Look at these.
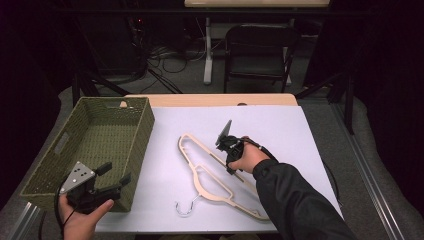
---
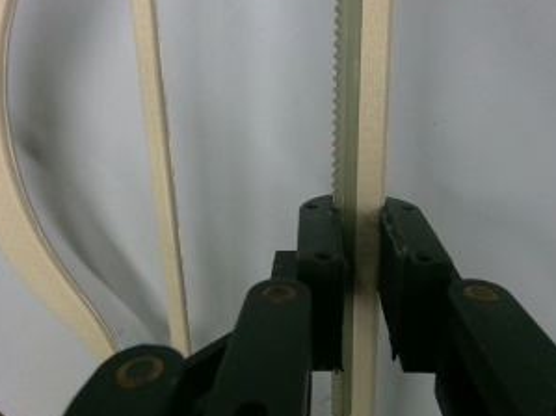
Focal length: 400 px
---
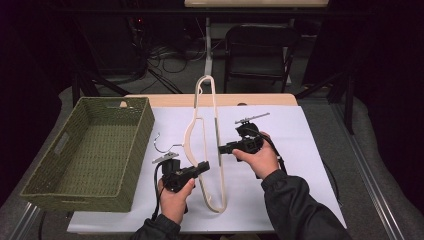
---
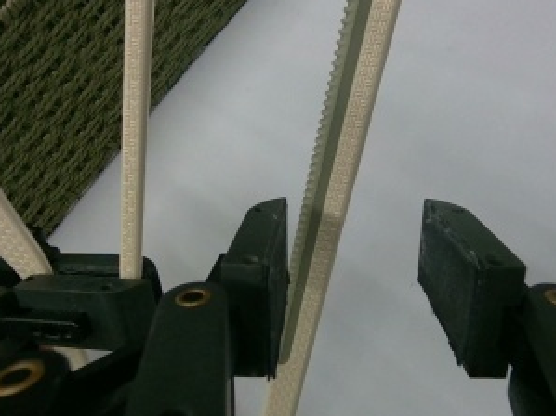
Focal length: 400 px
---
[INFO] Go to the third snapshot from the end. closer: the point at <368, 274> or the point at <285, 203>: The point at <368, 274>.
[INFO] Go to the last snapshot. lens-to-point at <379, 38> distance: 8 cm.
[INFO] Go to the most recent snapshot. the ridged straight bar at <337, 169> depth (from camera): 9 cm.
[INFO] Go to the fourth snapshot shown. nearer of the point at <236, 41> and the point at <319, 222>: The point at <319, 222>.
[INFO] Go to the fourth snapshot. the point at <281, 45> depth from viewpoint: 32 cm.
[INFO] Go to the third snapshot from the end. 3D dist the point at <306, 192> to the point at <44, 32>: 10 cm.
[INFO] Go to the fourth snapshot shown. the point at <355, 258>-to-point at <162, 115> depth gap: 13 cm.
